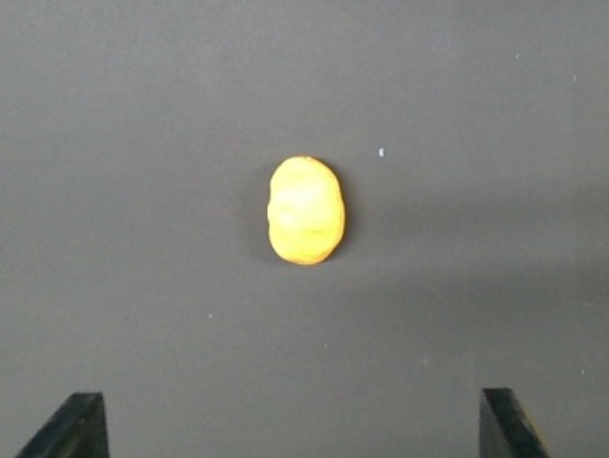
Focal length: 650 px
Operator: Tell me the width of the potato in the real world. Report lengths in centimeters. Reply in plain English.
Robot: Probably around 6.6 centimetres.
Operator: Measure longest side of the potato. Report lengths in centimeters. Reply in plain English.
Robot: Maybe 9.3 centimetres.
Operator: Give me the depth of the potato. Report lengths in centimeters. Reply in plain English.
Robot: It's roughly 53.7 centimetres from the lens.
